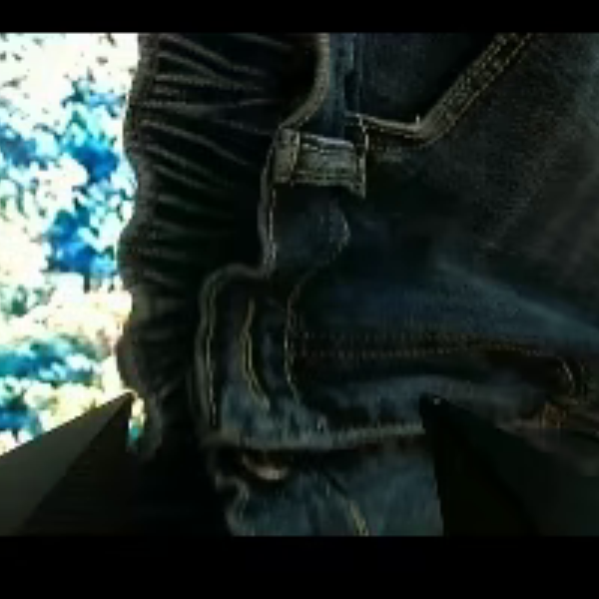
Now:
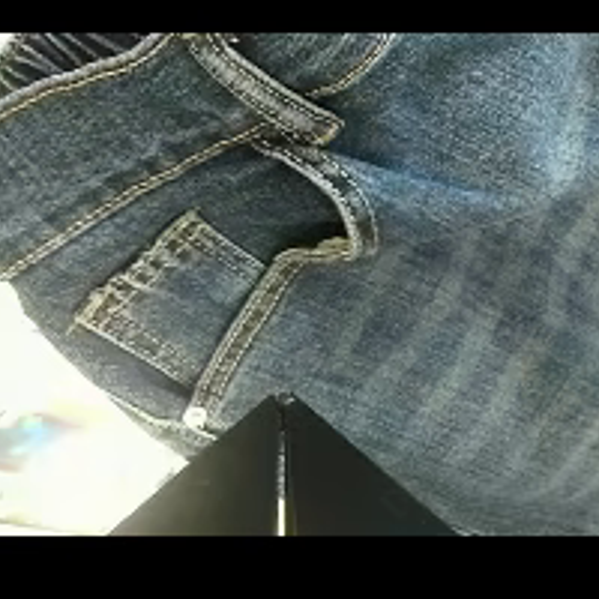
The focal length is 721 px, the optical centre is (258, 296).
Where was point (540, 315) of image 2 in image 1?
out of view
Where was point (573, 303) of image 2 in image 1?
out of view
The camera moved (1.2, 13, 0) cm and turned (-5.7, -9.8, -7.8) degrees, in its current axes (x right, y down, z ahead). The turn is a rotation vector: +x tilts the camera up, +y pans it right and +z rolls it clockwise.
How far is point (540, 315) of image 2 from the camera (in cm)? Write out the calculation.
Same point in image 1: out of view, so can't triangulate
Estimated depth ≈ 28.3 cm
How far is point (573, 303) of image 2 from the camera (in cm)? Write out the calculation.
Same point in image 1: out of view, so can't triangulate
Estimated depth ≈ 28.7 cm
